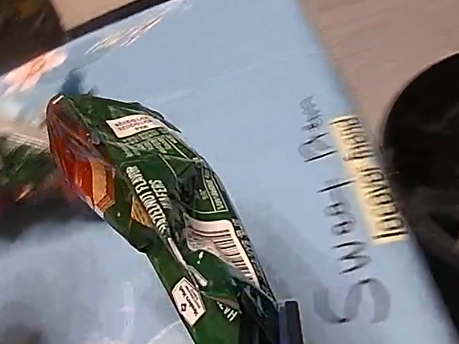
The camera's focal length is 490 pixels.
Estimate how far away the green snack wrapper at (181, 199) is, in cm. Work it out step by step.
Real span ≈ 3.5 cm
Edge pixels: (130, 242), (215, 172)
Span in the image = √((215 − 130)² + (242 − 172)²) = 110 px
Depth = focal length × real span ÷ span in the image = 490 × 3.5 ÷ 110 = 15.6 cm
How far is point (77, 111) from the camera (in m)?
0.161
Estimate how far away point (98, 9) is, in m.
1.797
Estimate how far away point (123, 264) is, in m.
0.282
